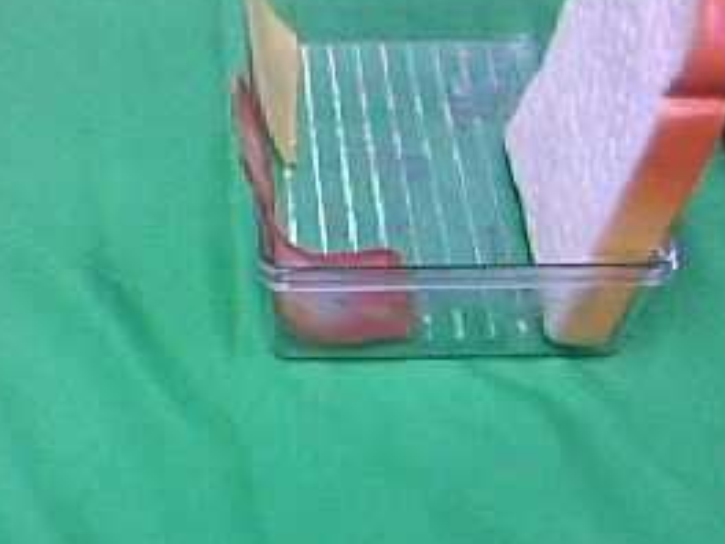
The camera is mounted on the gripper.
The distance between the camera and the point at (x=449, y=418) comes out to 447 mm.
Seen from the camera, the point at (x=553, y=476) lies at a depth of 435 mm.
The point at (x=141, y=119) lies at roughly 532 mm from the camera.
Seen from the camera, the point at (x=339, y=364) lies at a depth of 457 mm.
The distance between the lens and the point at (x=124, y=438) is 427 mm.
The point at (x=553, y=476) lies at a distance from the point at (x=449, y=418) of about 38 mm.
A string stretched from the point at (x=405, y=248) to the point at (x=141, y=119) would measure 120 mm.
